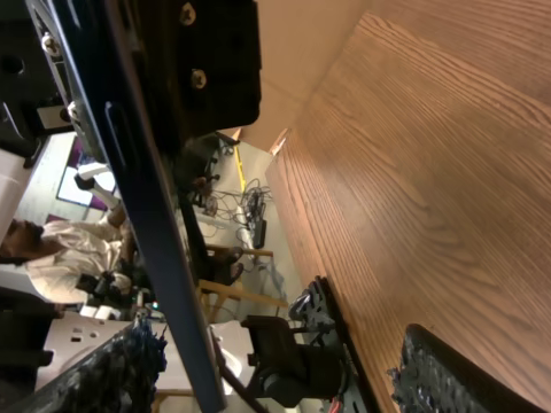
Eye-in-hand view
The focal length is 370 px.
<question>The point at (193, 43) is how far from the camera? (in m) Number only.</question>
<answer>0.132</answer>
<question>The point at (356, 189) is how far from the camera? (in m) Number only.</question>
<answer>0.605</answer>
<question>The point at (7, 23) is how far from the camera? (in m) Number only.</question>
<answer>0.128</answer>
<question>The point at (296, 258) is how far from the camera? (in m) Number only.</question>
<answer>0.700</answer>
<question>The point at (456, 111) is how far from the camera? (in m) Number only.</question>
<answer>0.473</answer>
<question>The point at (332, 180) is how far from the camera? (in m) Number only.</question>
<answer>0.673</answer>
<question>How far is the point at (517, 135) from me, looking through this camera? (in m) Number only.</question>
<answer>0.393</answer>
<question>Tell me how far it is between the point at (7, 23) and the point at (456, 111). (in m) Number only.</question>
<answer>0.478</answer>
